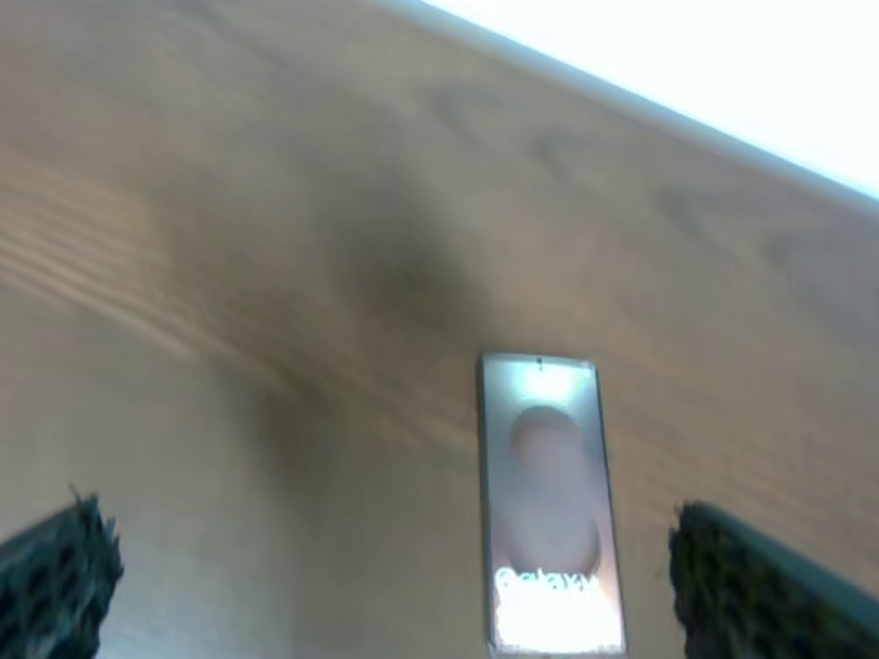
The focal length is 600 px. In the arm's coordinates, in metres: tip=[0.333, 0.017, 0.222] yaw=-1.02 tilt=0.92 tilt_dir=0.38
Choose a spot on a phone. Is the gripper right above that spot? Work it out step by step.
Phone: at (548, 529)
Spot straight below the gripper: (270, 589)
Error right in the picture ≈ 0.151 m
Error up in the picture ≈ 0.034 m
Picture right, in the arm's axes = (cos(yaw), sin(yaw)) = (cos(-1.02), sin(-1.02)) = (0.523, -0.852)
Picture up, in the arm's axes = (-sin(yaw), cos(yaw)) = (0.852, 0.523)
Move = error right × picture right + error up × picture up = 0.151 × (0.523, -0.852) + 0.034 × (0.852, 0.523) = (0.108, -0.111) m
New position = tip + move = (0.333, 0.017) + (0.108, -0.111) = (0.441, -0.094) m
Distance to move = √(0.108² + (-0.111)²) = 0.155 m
Lined up (within 0.02 m)? 0.155 ≥ 0.02, so no
